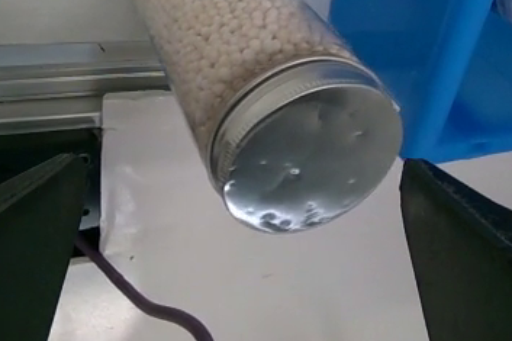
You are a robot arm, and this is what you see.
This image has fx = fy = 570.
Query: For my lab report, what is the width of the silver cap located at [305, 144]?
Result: 0.054 m
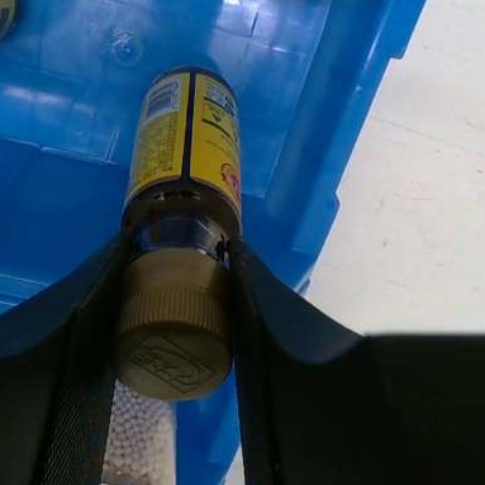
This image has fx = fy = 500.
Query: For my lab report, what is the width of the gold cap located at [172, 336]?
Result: 0.026 m
